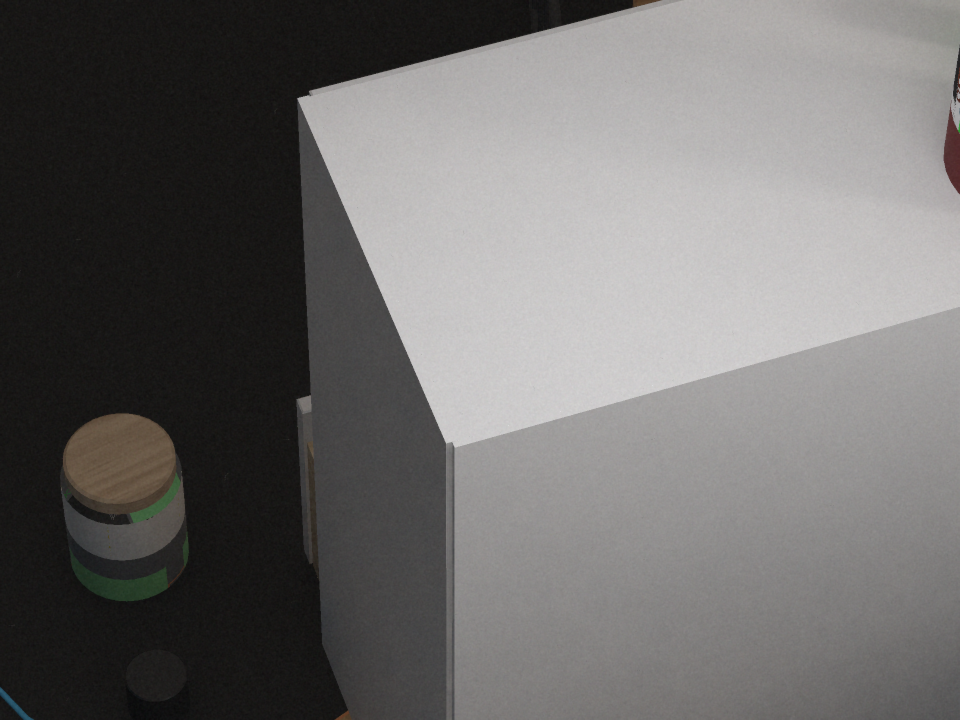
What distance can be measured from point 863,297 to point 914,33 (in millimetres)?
185

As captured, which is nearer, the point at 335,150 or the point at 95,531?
the point at 335,150

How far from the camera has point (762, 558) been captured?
6.952ft

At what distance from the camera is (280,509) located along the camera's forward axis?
255.4cm

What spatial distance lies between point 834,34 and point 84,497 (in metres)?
0.595

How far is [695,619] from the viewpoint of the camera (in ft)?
7.032

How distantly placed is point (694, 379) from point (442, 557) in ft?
0.549

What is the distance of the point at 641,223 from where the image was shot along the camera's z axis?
79.96 inches

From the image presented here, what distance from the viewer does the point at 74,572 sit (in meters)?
2.515

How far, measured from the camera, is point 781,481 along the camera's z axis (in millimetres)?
2067

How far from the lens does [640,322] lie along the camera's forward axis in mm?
1991

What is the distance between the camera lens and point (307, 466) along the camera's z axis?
243.5cm

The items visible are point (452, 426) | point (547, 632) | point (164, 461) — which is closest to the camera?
point (452, 426)

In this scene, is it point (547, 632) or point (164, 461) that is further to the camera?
point (164, 461)

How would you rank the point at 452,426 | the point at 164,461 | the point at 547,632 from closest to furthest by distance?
1. the point at 452,426
2. the point at 547,632
3. the point at 164,461

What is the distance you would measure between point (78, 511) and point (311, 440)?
6.05 inches

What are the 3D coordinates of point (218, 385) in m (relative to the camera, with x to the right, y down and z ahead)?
(-0.173, 0.017, 2.615)

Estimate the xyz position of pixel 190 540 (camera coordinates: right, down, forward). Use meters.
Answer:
(-0.186, 0.116, 2.538)

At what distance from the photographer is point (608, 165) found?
2.055m

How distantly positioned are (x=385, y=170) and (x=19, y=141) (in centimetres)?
74.6

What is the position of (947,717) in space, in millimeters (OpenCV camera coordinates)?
(275, 210, 2324)

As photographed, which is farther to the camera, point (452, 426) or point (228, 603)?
point (228, 603)

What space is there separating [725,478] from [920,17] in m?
0.278
